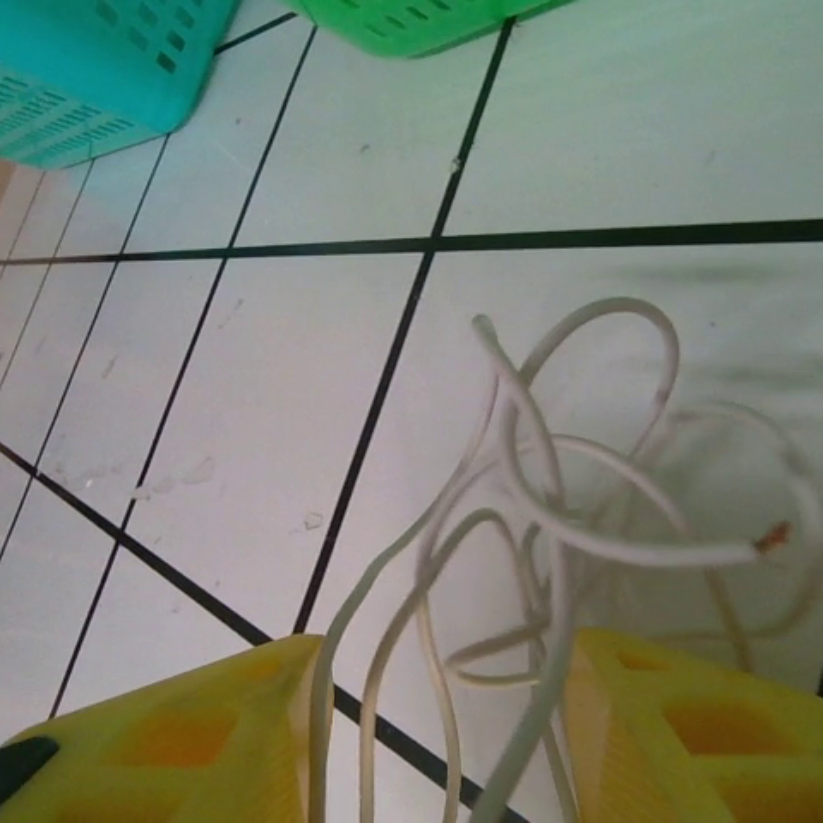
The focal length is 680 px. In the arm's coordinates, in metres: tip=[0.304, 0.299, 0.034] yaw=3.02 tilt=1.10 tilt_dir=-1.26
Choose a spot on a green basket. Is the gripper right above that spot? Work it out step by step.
Green basket: at (383, 26)
Going straight down, the gripper lands at: (536, 681)
Gap right in the picture: about -0.011 m
Gap up in the picture: about 0.150 m
Picture right, in the arm's axes = (cos(yaw), sin(yaw)) = (cos(3.02), sin(3.02)) = (-0.993, 0.121)
Picture up, in the arm's axes = (-sin(yaw), cos(yaw)) = (-0.121, -0.993)
Move = gap right * picture right + gap up * picture up = -0.011 * (-0.993, 0.121) + 0.150 * (-0.121, -0.993) = (-0.007, -0.150) m
Target = tip + move = (0.304, 0.299) + (-0.007, -0.150) = (0.297, 0.149) m
Distance to move = sqrt((-0.007)^2 + (-0.150)^2) = 0.150 m
Lined up (within 0.02 m)? 0.150 >= 0.02, so no
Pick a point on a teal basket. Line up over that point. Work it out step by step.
Teal basket: at (50, 84)
Going straight down, the gripper lands at: (536, 681)
Gap right in the picture: about -0.154 m
Gap up in the picture: about 0.220 m
Picture right, in the arm's axes = (cos(yaw), sin(yaw)) = (cos(3.02), sin(3.02)) = (-0.993, 0.121)
Picture up, in the arm's axes = (-sin(yaw), cos(yaw)) = (-0.121, -0.993)
Move = gap right * picture right + gap up * picture up = -0.154 * (-0.993, 0.121) + 0.220 * (-0.121, -0.993) = (0.126, -0.237) m
Target = tip + move = (0.304, 0.299) + (0.126, -0.237) = (0.430, 0.062) m
Distance to move = sqrt(0.126^2 + (-0.237)^2) = 0.268 m
Lined up already (within 0.02 m)? 0.268 >= 0.02, so no
